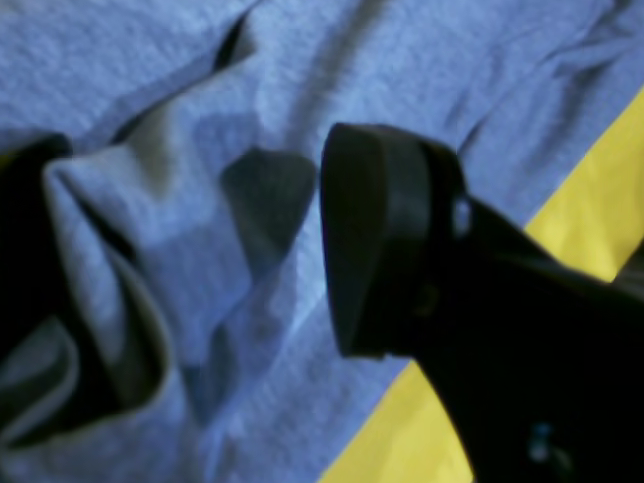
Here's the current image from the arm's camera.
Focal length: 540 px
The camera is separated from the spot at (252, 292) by 5.5 inches.
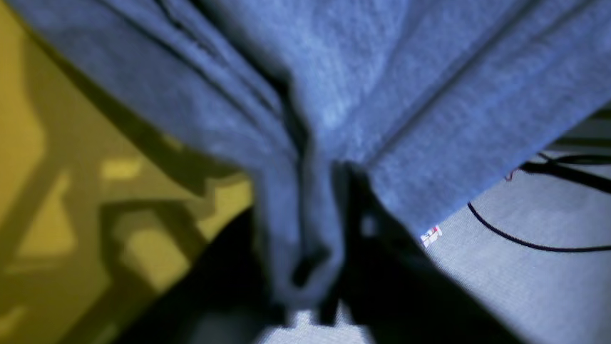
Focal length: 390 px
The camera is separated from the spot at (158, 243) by 6.2 inches.
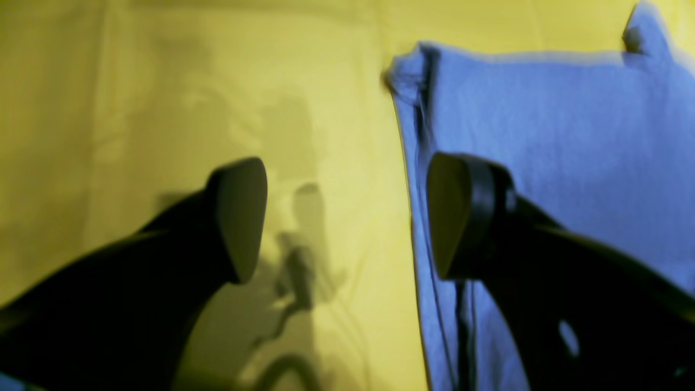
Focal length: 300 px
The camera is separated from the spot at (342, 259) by 10.5 inches.
